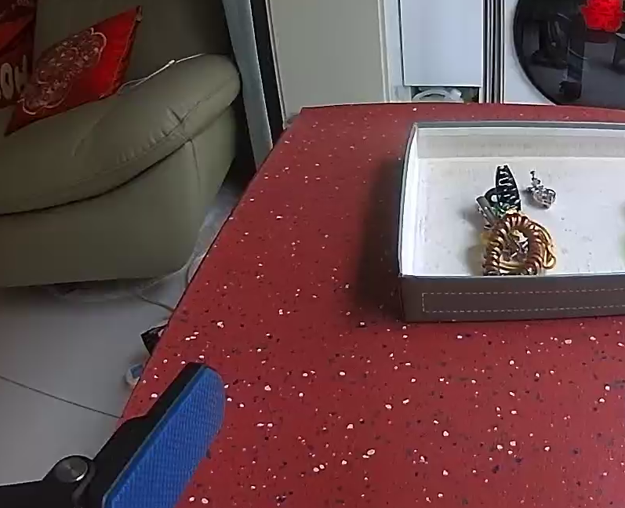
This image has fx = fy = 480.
Seen from the camera, the surface at 201,220 lies further off than the surface at 411,328 by about 31 inches.
Of the two, the surface at 365,171 and the surface at 595,422, the one nearest the camera is the surface at 595,422.
The camera sees the surface at 604,62 at a depth of 42 inches.
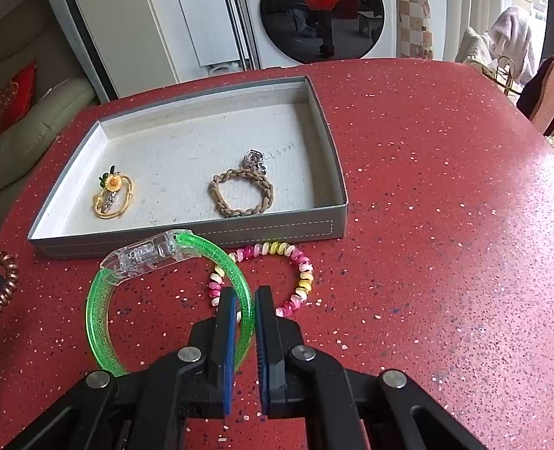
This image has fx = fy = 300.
Seen from the camera, the surface at 47,87 lies further off than the surface at 38,158 by about 9 inches.
Of the two, the surface at 45,320 and the surface at 175,176, the one nearest the camera is the surface at 45,320.
The camera sees the surface at 263,35 at a depth of 40 inches.
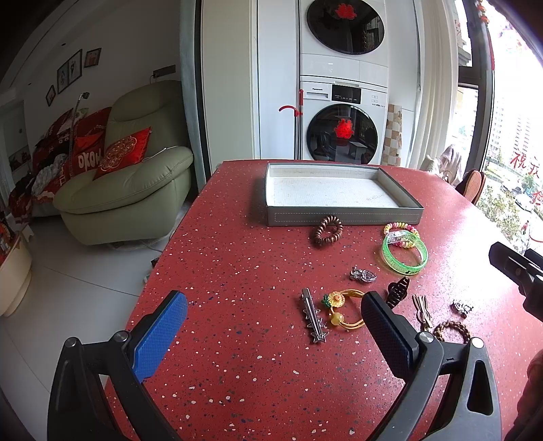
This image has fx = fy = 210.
Seen from the camera, the surface at 187,250 lies further off than the surface at 116,334 by about 9 inches.
Of the two, the surface at 243,72 and the surface at 96,268, the one nearest the camera is the surface at 243,72.
The camera sees the surface at 97,229 at a depth of 36 inches.
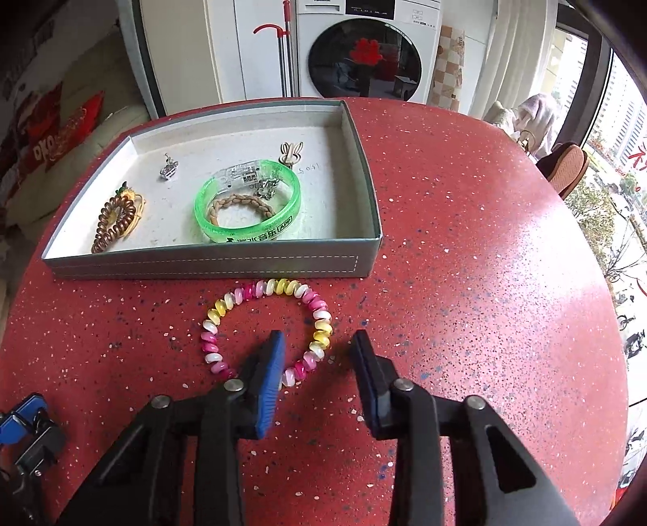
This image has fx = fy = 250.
Of the two, the surface at 237,186 and the surface at 266,304, the one nearest the camera is the surface at 266,304.
The camera sees the surface at 300,210 at a depth of 7 inches.
